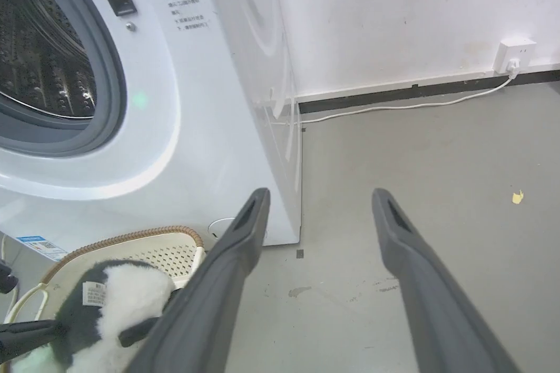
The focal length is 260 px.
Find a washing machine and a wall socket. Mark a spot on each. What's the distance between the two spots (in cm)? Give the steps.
Washing machine: at (138, 109), depth ~ 34.6 cm
Wall socket: at (517, 47), depth ~ 80.8 cm
Gap in the image plane ~ 95.0 cm
Depth gap = 80.8 - 34.6 = 46.2 cm
Straight-line distance = sqrt(gap in the image plane**2 + depth gap**2) = sqrt(95.0**2 + 46.2**2) = 105.6 cm
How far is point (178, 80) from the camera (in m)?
0.300
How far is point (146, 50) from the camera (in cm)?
29.3
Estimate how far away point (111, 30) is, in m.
0.278
